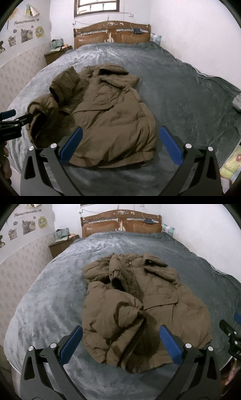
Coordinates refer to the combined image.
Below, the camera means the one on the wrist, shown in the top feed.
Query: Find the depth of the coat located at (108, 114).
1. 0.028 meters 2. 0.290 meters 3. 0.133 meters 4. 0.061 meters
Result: 2
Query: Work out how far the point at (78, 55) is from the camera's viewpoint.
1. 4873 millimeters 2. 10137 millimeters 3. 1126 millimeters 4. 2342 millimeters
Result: 3
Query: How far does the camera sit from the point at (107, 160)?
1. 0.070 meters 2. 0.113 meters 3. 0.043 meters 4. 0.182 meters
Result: 4
